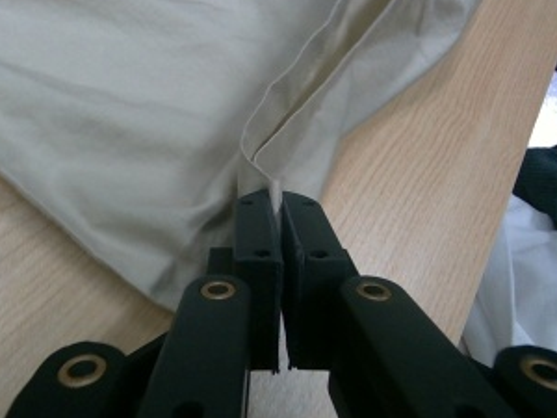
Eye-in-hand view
### The folded hem at column 270, row 145 — depth in centimeters? Round it. Digits only.
12

### depth check: the point at column 409, row 209 beyond the point at column 442, row 23? (yes/no)
no

### How much is the distance from the folded hem at column 270, row 145 to the point at column 455, row 240 in centimeters? Round it. Digits only.
7

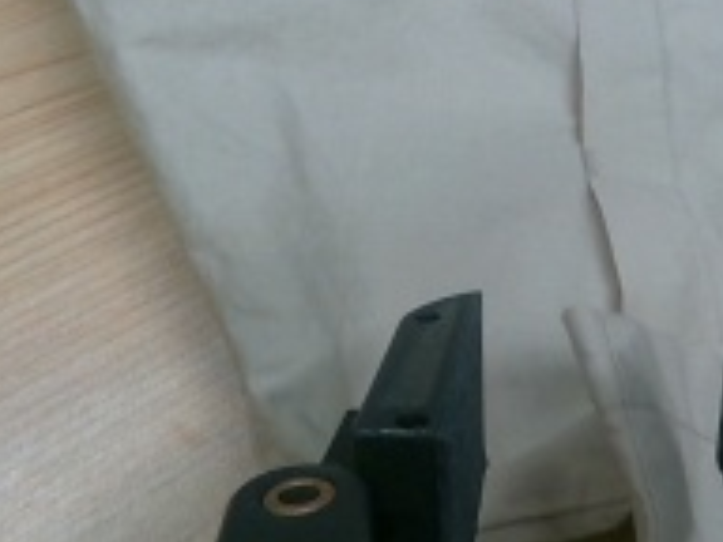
### The point at column 129, row 284 — depth in centimeters? Round it. Digits only.
16

### depth check: the point at column 265, row 261 beyond the point at column 144, row 5? (yes/no)
no

### How much is the distance from the point at column 160, row 382 to the point at column 35, row 257 in centimeters? Round it. Digits only.
3

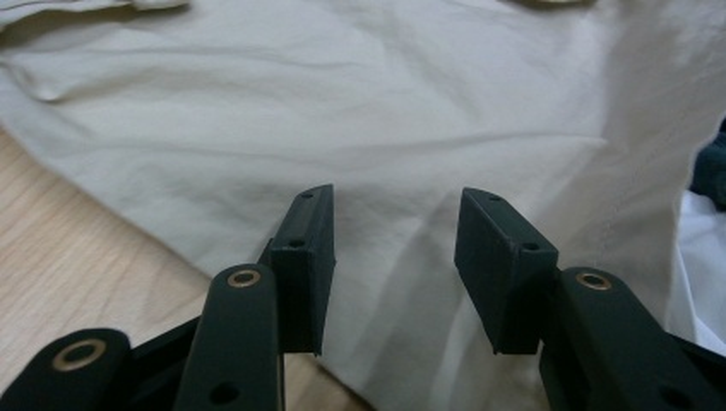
### The point at column 110, row 112 — depth in centimeters? Round it. Digits only.
12

### depth check: the beige shirt at column 360, row 110 beyond the point at column 261, row 216? (yes/no)
yes

### How much is the distance from the point at column 110, row 112 to the beige shirt at column 360, row 110 in centimeters? Round it. Digits only.
9

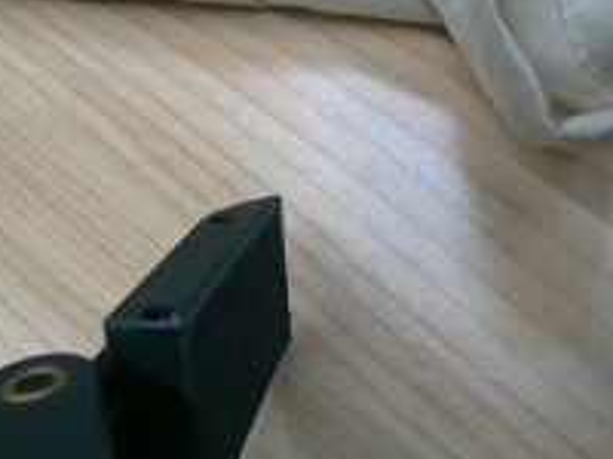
### The point at column 194, row 194 — depth in centimeters? Round it. Digits only.
13

### depth check: the point at column 519, row 65 beyond the point at column 596, row 169? (yes/no)
no

### How much is the distance from the point at column 108, row 227 to the point at column 580, row 65 in centimeters? Round it. Digits only.
9

